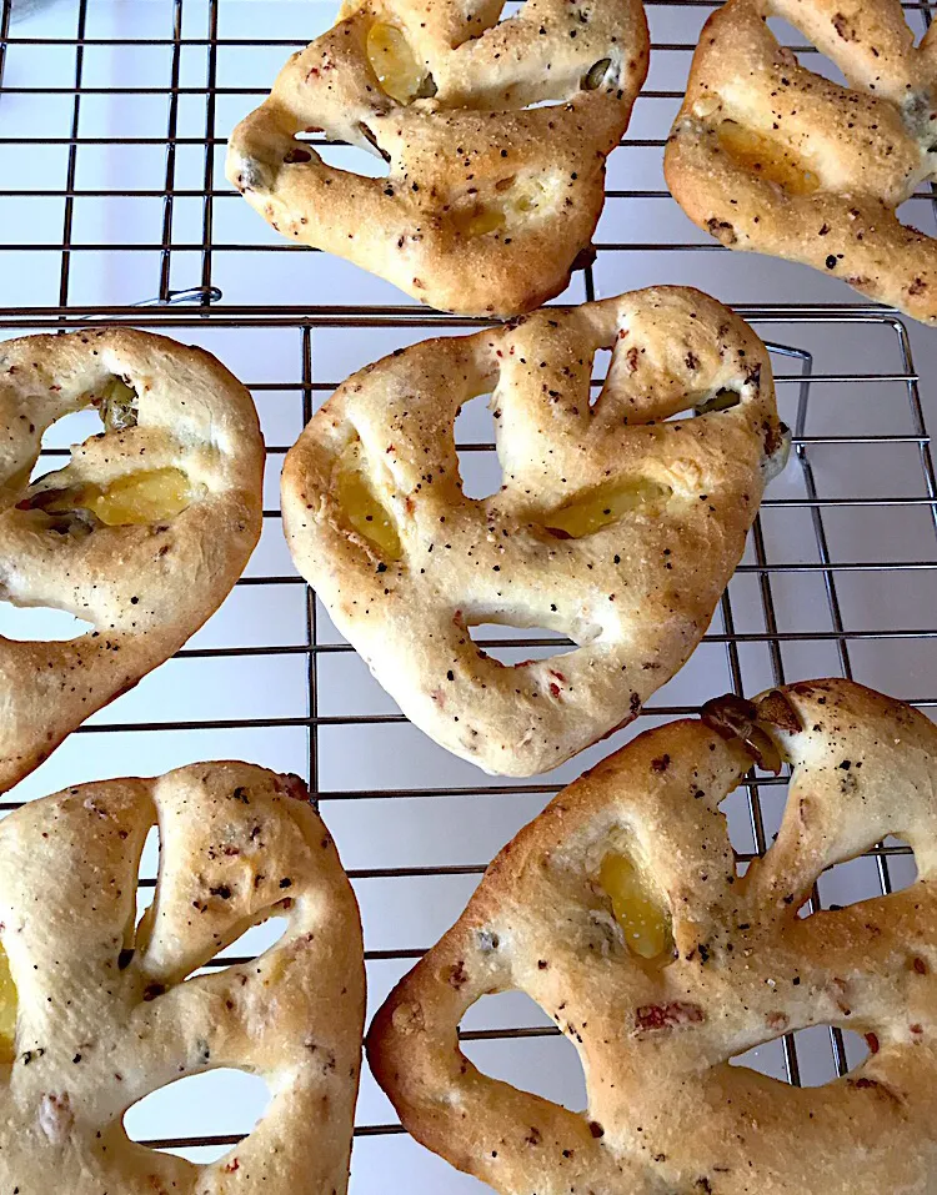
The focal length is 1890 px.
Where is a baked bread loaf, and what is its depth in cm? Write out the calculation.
Location: (552, 516)
Endpoints: (357, 647), (762, 347)
Size in pixels = sqrt((762 - 357)^2 + (647 - 347)^2) = 504 px
Actual size ≈ 14.0 cm
Depth = focal length * actual size / size in pixels = 1890 * 14.0 / 504 = 52.5 cm
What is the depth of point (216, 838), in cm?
48.3
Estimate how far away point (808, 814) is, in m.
0.503
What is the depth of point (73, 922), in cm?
47.2
